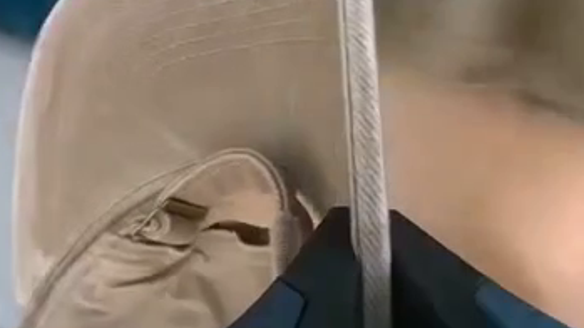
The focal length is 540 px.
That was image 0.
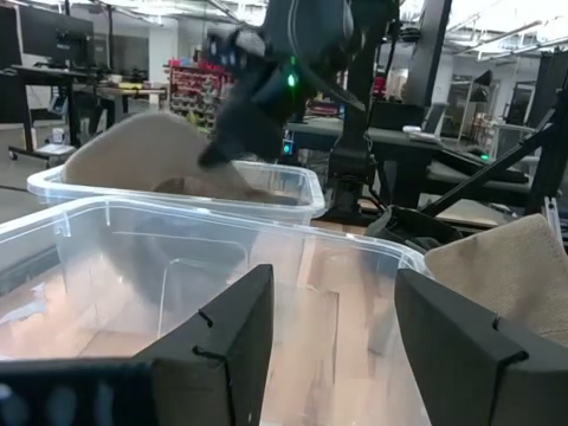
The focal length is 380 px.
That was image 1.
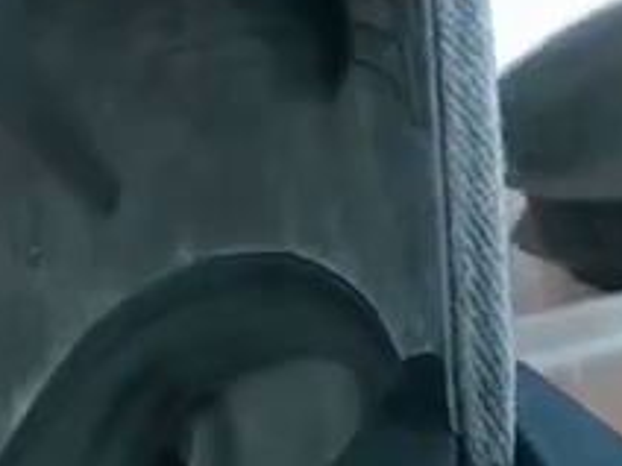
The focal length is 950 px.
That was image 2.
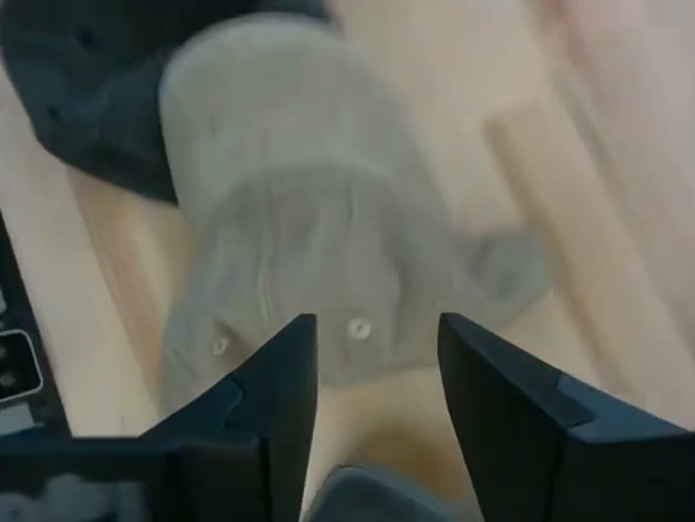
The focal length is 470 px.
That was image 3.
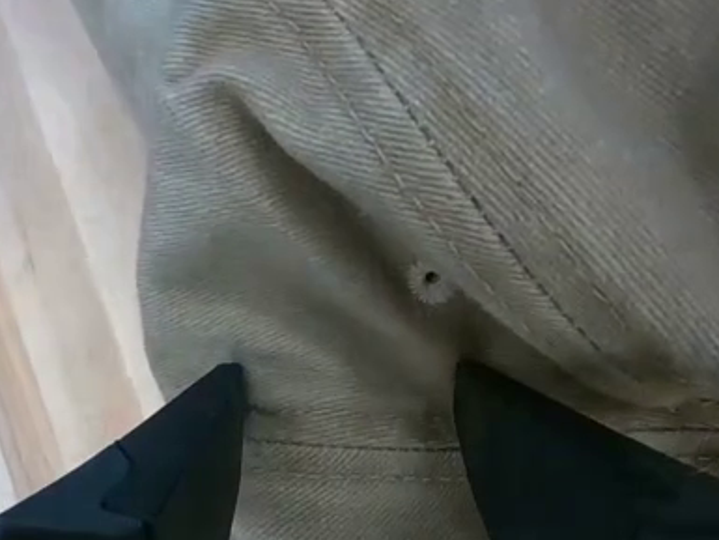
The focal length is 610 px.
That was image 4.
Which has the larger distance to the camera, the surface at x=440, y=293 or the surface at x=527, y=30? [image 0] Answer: The surface at x=527, y=30
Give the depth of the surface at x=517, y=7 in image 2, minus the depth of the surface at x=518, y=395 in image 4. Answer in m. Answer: 0.366 m
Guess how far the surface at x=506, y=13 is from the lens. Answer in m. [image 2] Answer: 0.458 m
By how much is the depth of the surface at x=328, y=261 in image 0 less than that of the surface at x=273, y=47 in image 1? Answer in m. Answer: 0.261 m
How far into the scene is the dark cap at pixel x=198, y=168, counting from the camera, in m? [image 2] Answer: 0.191 m
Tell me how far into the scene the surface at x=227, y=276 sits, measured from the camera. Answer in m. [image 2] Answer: 0.190 m
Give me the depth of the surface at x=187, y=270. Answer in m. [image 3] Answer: 0.297 m
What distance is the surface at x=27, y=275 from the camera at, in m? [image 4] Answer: 0.207 m
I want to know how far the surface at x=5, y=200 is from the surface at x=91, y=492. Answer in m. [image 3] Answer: 0.386 m
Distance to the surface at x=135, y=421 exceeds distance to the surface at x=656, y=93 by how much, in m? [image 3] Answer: 0.069 m
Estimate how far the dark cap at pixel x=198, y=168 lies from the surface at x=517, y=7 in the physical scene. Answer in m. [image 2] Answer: 0.308 m
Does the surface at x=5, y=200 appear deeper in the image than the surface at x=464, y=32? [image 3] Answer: Yes
